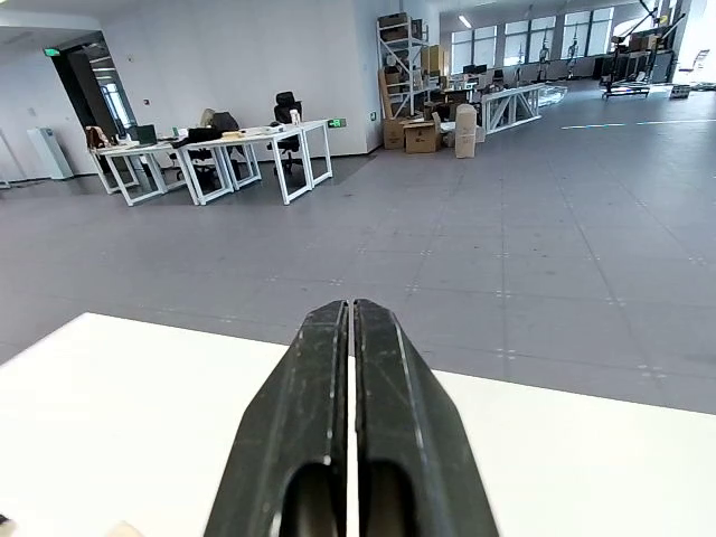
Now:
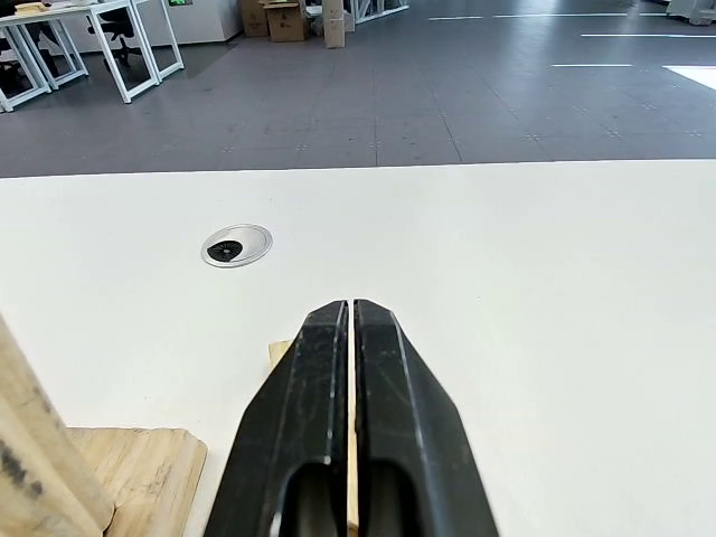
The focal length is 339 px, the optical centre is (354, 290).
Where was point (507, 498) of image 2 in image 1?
out of view
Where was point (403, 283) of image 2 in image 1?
out of view
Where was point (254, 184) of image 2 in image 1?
hidden
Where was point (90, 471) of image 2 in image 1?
out of view
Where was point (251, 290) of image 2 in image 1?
out of view
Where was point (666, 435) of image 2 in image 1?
out of view
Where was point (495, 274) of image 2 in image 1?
out of view
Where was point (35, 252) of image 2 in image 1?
hidden
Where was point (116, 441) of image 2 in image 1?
out of view
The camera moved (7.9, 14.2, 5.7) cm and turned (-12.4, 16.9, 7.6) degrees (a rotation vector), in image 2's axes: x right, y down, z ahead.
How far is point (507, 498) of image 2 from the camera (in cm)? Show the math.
Same point in image 1: out of view, so can't triangulate
Depth by eye ≈ 15.5 cm
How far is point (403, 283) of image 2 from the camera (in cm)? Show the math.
Same point in image 1: out of view, so can't triangulate
Depth by eye ≈ 25.3 cm
